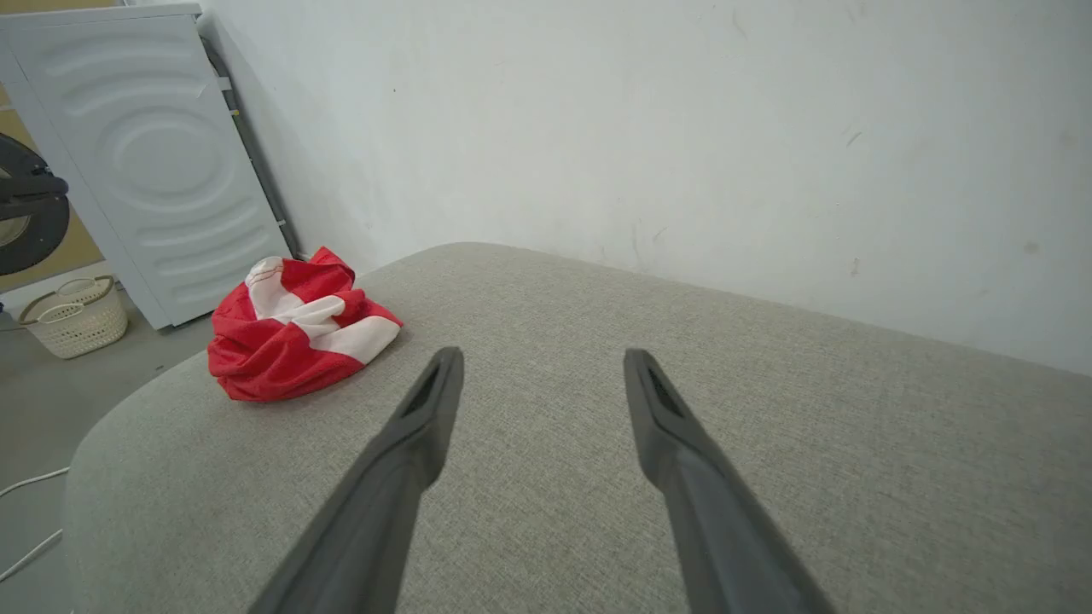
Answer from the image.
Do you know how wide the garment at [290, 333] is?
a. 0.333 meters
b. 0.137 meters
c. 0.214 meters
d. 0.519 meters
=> b
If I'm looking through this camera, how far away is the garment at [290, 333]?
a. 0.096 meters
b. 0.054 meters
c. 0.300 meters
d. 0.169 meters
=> c
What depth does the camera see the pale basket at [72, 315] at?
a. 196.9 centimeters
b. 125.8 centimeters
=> b
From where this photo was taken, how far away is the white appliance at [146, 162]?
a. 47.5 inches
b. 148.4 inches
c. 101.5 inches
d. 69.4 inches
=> a
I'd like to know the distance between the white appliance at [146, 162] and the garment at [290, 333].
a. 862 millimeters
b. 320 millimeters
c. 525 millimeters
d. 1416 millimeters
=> d
